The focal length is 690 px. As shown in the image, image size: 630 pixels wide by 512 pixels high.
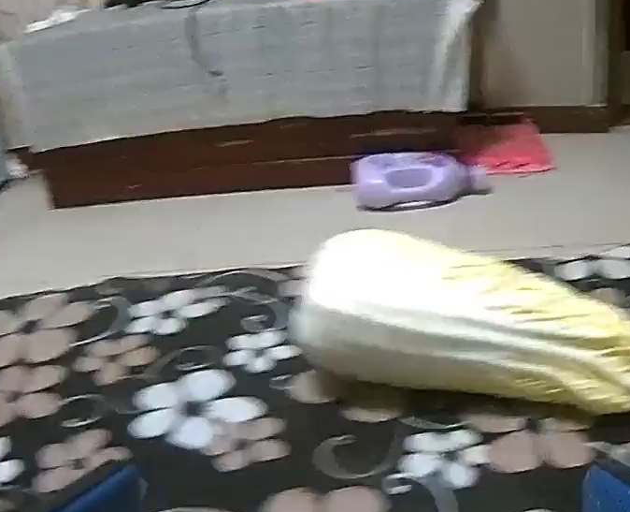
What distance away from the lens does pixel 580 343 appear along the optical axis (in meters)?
0.35

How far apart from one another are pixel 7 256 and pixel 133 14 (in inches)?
28.05

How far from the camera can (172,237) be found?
1.67 m

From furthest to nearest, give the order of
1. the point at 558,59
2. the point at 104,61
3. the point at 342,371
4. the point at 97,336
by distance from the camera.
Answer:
the point at 558,59 → the point at 104,61 → the point at 97,336 → the point at 342,371

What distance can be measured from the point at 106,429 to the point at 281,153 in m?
1.44

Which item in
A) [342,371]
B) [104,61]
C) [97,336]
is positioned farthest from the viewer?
[104,61]

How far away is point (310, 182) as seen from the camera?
71.37 inches

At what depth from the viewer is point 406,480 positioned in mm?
338

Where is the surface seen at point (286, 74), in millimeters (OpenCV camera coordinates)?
(-73, -448, 1679)

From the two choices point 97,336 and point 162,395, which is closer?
point 162,395

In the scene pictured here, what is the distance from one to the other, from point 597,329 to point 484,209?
4.379ft

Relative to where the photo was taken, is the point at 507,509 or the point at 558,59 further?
the point at 558,59

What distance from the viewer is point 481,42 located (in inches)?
78.18

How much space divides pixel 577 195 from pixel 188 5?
1113 millimetres

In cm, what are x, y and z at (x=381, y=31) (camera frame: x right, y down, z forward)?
(15.5, -53.9, 160.5)

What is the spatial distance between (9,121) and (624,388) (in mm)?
2235

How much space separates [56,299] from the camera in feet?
1.79

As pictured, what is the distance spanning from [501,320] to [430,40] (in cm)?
138.3

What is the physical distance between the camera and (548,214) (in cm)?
159.7

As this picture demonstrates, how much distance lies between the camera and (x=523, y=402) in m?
0.38

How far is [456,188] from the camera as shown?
164.7 centimetres

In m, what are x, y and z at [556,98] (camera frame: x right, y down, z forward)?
(0.750, -0.501, 2.056)

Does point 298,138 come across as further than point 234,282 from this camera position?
Yes
